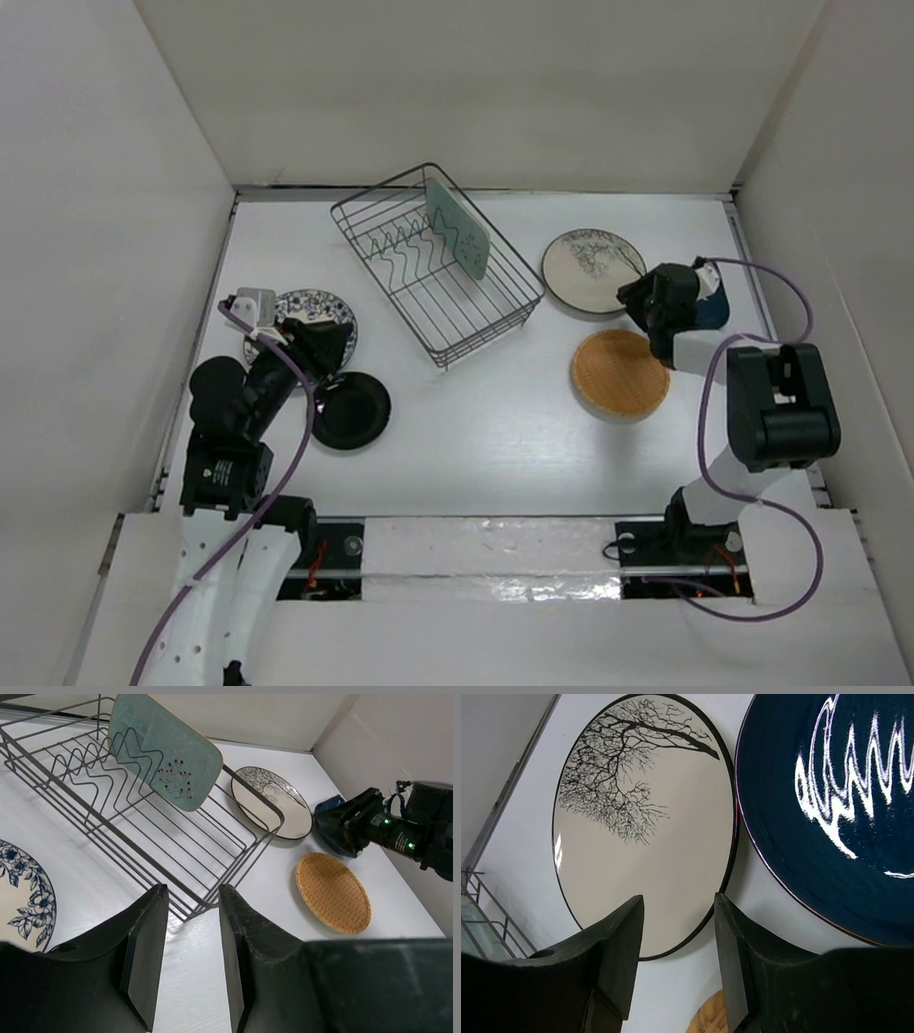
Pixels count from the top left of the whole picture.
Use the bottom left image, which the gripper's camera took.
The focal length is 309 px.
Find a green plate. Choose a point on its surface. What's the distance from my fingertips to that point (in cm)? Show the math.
Where the fingertips would meet: pixel (192, 889), depth: about 14.9 cm
Green plate: pixel (166, 756), depth: about 50.8 cm
Forward = object depth - fingertip depth = 50.8 - 14.9 = 35.9 cm
Right of the fingertips: about -5.6 cm
Down from the fingertips: about -17.9 cm
Total distance = sqrt(forward^2 + right^2 + down^2) = sqrt(35.9^2 + (-5.6)^2 + (-17.9)^2) = 40.5 cm
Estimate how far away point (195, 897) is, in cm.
37.1
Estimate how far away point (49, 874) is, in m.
0.413
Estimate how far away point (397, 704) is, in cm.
78.5
